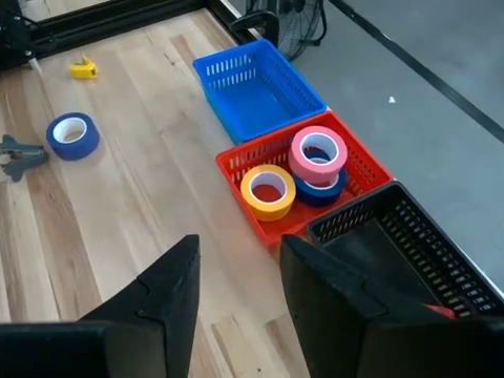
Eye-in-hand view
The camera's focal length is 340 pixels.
How far should I advance the hand so its fingertips are level with the black basket at (x=405, y=252)?
About 210 mm, forward only.

How far should I advance the hand so its fingertips are level with the yellow roll at (x=269, y=189)?
About 281 mm, forward only.

How far should I advance the hand so its fingertips are level with the pink roll at (x=317, y=152)?
About 293 mm, forward only.

sideways and vertical correction to aim the gripper at the black basket at (x=405, y=252)?
Adjust 192 mm to the right and 130 mm down.

Is the pink roll at (x=317, y=152) left or right of the gripper, and by how much?
I'd say 113 mm to the right.

